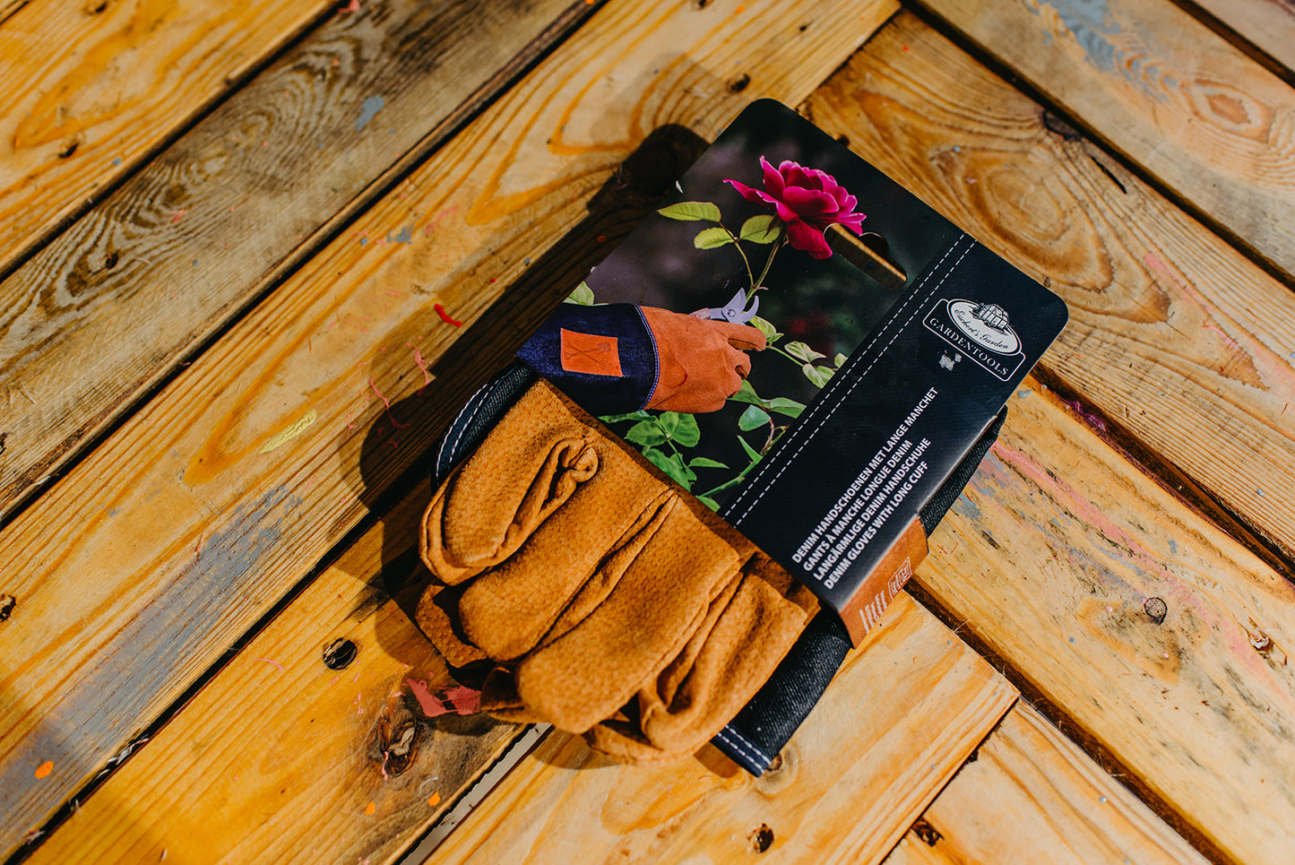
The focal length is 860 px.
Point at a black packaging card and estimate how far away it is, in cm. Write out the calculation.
Position in the image: (802, 352)
Edges: (634, 232), (957, 462)
Apparent size = sqrt((957 - 634)**2 + (462 - 232)**2) = 397 px
True size ~ 13.3 cm
Distance = focal length * true size / apparent size = 860 * 13.3 / 397 = 28.8 cm
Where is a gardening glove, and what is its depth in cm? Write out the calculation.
Position in the image: (600, 590)
Edges: (448, 480), (751, 690)
Apparent size = sqrt((751 - 448)**2 + (690 - 480)**2) = 369 px
True size ~ 11.7 cm
Distance = focal length * true size / apparent size = 860 * 11.7 / 369 = 27.3 cm
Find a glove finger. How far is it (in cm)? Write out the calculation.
Position in the image: (634, 623)
Edges: (546, 716), (724, 527)
Apparent size = sqrt((724 - 546)**2 + (716 - 527)**2) = 260 px
True size ~ 8.1 cm
Distance = focal length * true size / apparent size = 860 * 8.1 / 260 = 26.8 cm
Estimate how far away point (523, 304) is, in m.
0.343
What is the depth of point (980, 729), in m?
0.312
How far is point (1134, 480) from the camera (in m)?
0.333
